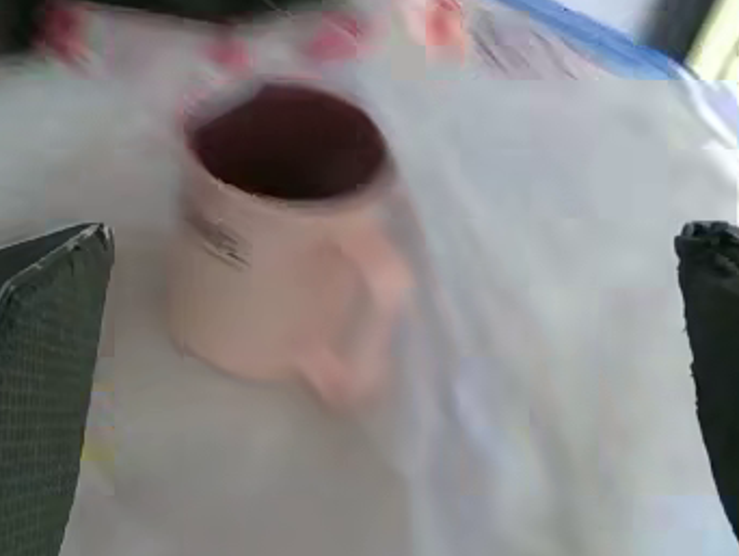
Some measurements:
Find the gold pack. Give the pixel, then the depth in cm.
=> No gold pack in view, so I can't say.
